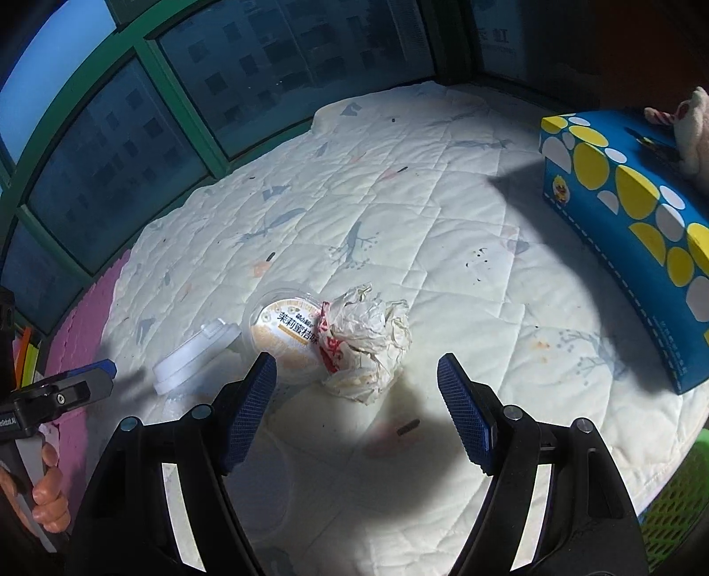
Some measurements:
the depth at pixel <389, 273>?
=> 220 millimetres
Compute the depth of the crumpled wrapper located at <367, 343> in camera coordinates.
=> 143 millimetres
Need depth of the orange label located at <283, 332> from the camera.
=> 185 millimetres
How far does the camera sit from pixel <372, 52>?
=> 452 millimetres
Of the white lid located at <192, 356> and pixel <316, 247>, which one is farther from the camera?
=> pixel <316, 247>
